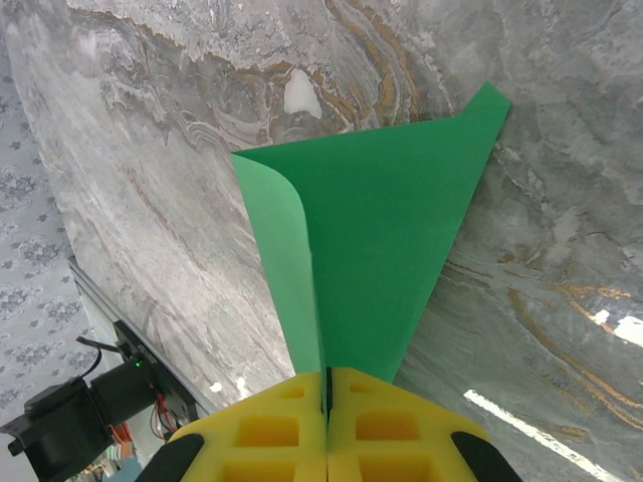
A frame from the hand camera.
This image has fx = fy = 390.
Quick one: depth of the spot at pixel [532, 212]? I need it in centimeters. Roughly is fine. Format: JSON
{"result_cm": 11}
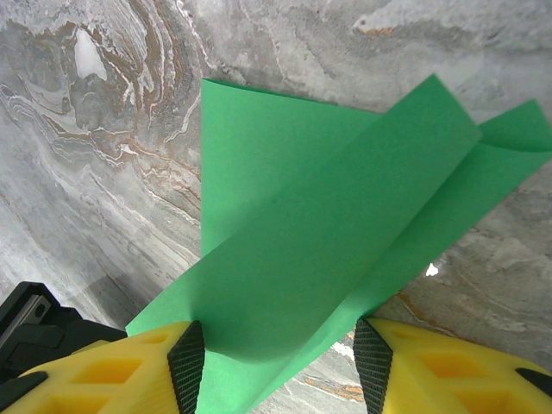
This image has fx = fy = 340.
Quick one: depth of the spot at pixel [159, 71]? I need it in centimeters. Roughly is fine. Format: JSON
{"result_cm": 11}
